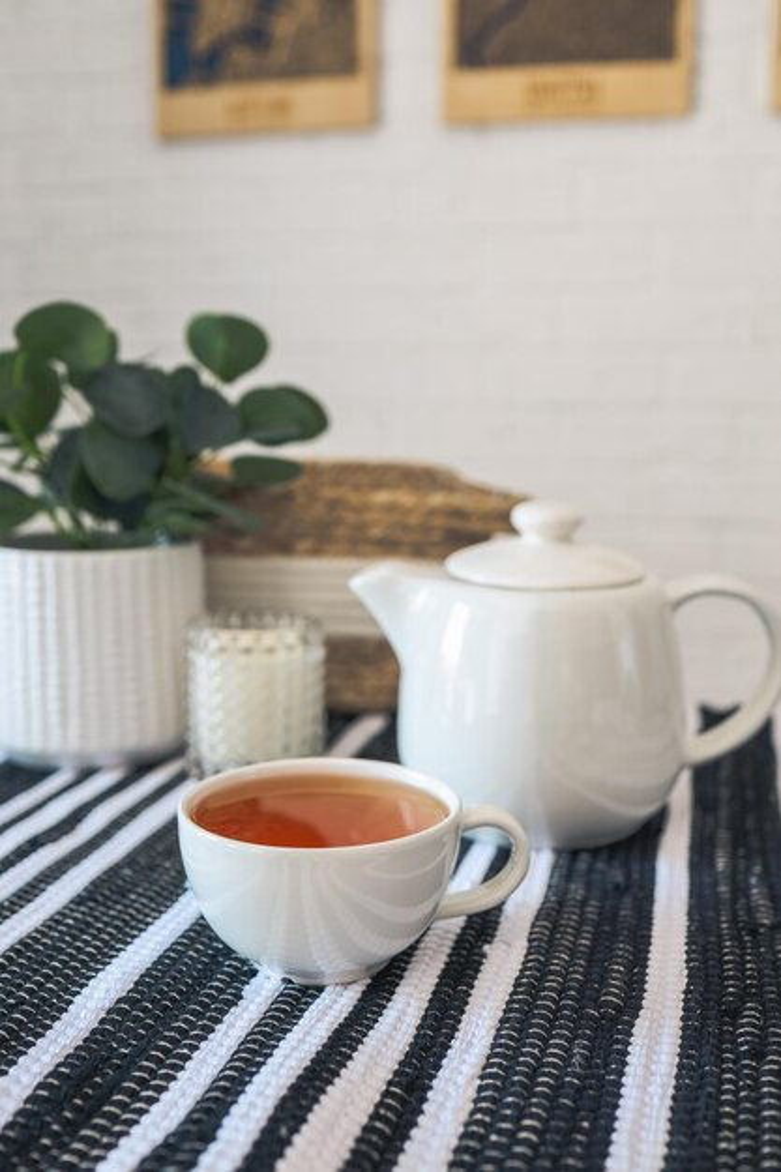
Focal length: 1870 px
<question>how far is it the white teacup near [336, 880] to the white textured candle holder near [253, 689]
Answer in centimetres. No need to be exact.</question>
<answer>That's roughly 23 cm.</answer>
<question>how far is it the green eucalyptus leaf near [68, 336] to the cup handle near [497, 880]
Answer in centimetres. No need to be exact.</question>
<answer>That's roughly 35 cm.</answer>
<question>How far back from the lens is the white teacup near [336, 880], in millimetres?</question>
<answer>650 mm or so.</answer>
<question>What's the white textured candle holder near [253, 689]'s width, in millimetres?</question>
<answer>roughly 66 mm</answer>
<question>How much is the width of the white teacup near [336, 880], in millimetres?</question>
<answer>The white teacup near [336, 880]: about 79 mm.</answer>
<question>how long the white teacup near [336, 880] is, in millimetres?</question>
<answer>close to 118 mm</answer>
